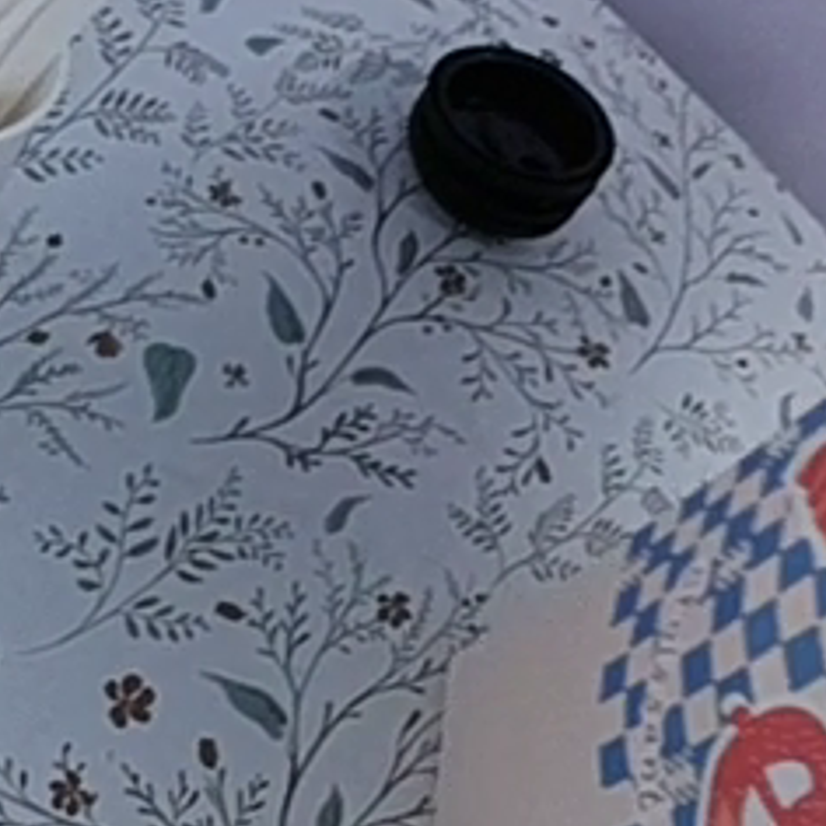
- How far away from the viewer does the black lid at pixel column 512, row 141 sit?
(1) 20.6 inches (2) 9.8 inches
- (1) 20.6 inches
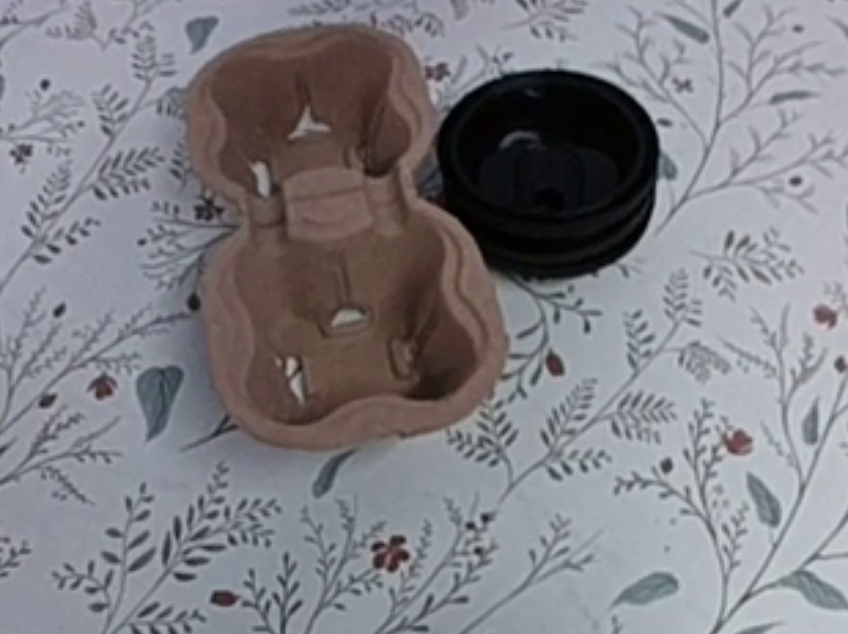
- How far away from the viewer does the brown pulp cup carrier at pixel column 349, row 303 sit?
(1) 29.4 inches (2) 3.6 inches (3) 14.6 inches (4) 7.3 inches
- (3) 14.6 inches
